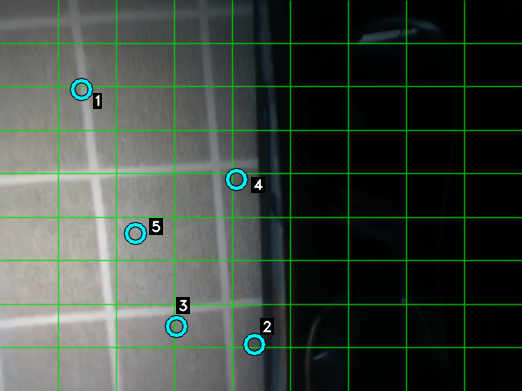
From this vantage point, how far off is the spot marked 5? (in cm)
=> 16.6
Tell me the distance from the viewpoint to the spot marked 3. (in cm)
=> 17.1
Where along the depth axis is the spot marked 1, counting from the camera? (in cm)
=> 15.9
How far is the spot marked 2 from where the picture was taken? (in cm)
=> 17.4
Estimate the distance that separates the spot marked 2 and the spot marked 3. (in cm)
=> 2.9
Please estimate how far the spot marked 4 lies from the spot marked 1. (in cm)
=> 5.8
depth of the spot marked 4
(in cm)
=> 16.7
